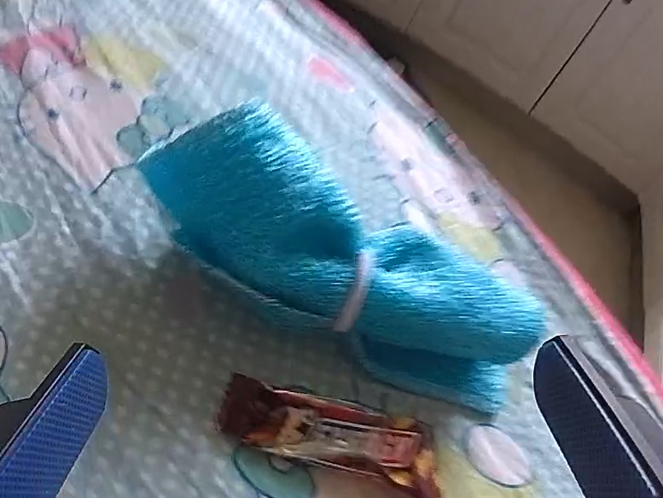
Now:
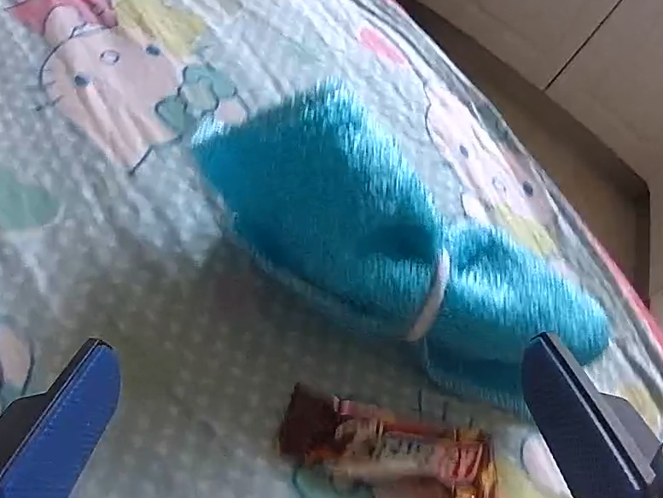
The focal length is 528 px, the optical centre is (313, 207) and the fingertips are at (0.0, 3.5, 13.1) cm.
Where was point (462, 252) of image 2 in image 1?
[388, 252]
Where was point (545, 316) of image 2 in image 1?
[474, 309]
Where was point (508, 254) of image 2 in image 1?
[436, 253]
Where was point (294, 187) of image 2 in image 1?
[222, 196]
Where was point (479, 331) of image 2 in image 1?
[403, 323]
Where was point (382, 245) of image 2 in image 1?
[306, 246]
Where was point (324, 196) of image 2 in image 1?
[249, 202]
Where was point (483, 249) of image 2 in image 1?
[409, 248]
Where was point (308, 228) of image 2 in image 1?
[236, 232]
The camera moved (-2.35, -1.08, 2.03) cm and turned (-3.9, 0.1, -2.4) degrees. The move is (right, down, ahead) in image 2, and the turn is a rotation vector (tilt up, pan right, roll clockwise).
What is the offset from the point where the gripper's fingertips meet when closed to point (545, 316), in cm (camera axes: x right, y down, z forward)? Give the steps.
Same point in image 1: (474, 309)
Lens distortion: too large to triangulate
Depth: about 16.5 cm
Right of the camera: about 7.9 cm
Down from the camera: about 3.7 cm
Offset = (right, down, depth) - fingertips = (7.9, 3.7, 16.5) - (0.0, 3.5, 13.1) = (7.9, 0.2, 3.4) cm
Is that point where the fingertips would close? no
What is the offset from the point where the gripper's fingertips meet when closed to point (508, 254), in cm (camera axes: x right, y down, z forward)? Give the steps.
Same point in image 1: (436, 253)
Lens distortion: too large to triangulate
Depth: about 17.8 cm
Right of the camera: about 6.9 cm
Down from the camera: about 1.7 cm
Offset = (right, down, depth) - fingertips = (6.9, 1.7, 17.8) - (0.0, 3.5, 13.1) = (6.9, -1.8, 4.7) cm
Is that point where the fingertips would close? no
